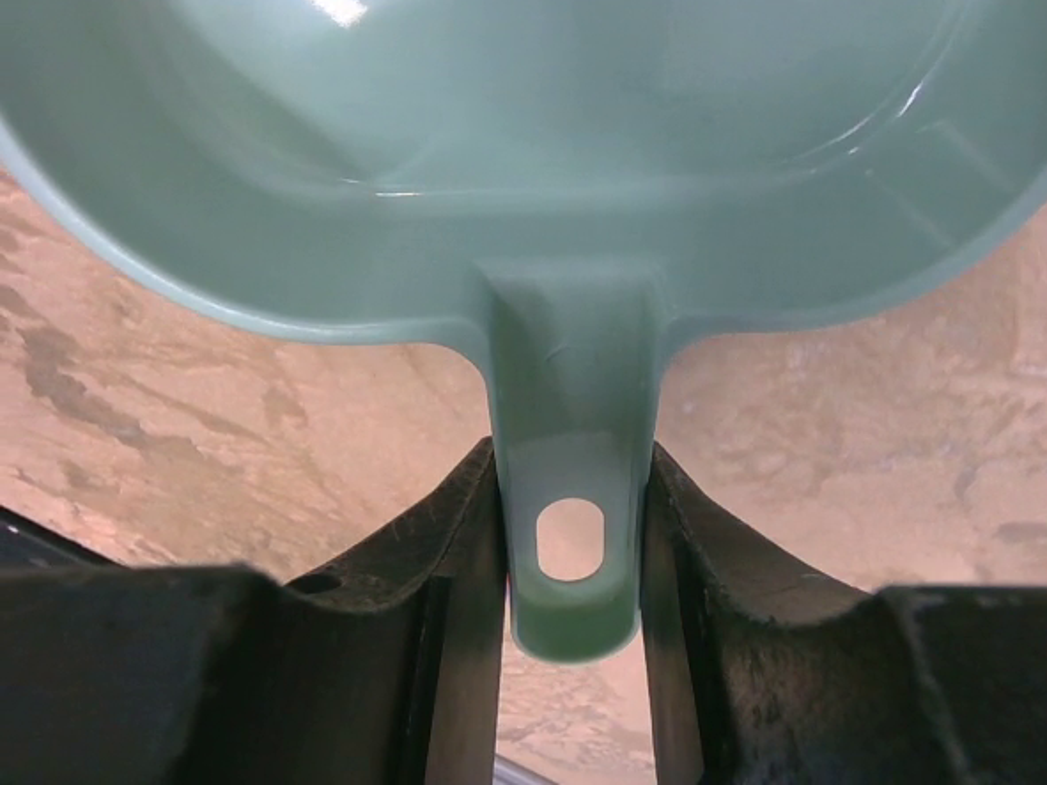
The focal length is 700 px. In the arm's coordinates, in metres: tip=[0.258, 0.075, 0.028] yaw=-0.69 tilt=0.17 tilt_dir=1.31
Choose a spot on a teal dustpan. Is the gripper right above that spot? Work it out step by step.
Teal dustpan: at (557, 156)
Spot straight below the gripper: (581, 382)
Offset right in the picture ~ -0.004 m
Offset up in the picture ~ 0.060 m
Picture right, in the arm's axes = (cos(yaw), sin(yaw)) = (cos(-0.69), sin(-0.69)) = (0.771, -0.637)
Picture up, in the arm's axes = (-sin(yaw), cos(yaw)) = (0.637, 0.771)
Move = offset right * picture right + offset up * picture up = -0.004 * (0.771, -0.637) + 0.060 * (0.637, 0.771) = (0.035, 0.049) m
New position = tip + move = (0.258, 0.075) + (0.035, 0.049) = (0.293, 0.124) m
Length of the move = sqrt(0.035**2 + 0.049**2) = 0.060 m
Lined up (within 0.02 m)? 0.060 >= 0.02, so no
